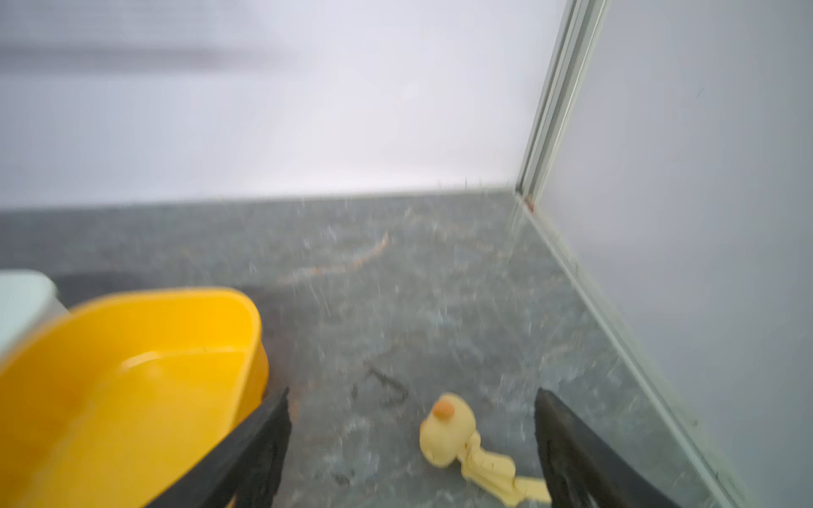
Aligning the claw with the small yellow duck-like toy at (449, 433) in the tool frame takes 0.028 m to the right and 0.108 m down.
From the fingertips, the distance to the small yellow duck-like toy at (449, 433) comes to 0.126 m.
